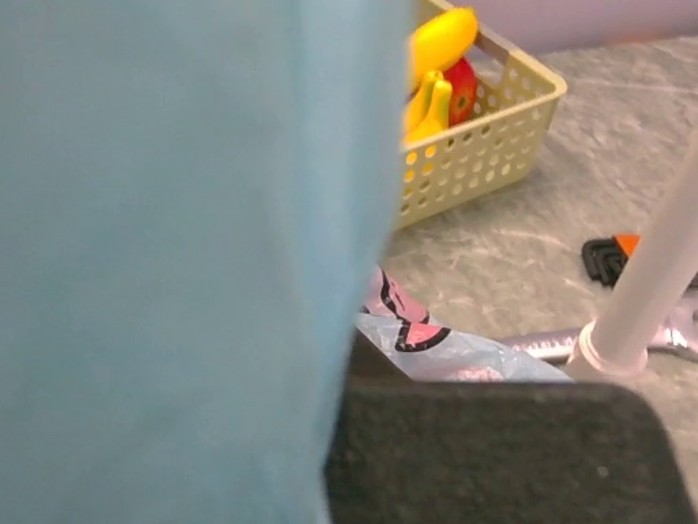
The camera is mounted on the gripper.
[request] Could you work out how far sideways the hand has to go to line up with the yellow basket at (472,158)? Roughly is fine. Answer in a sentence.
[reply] The lateral move that lines the hand up with the yellow basket is 4 inches right.
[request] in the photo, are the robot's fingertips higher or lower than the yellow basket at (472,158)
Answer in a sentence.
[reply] The robot's fingertips are lower in the photo.
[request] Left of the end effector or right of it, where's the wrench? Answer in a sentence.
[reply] The side of the gripper that the wrench is on is the right.
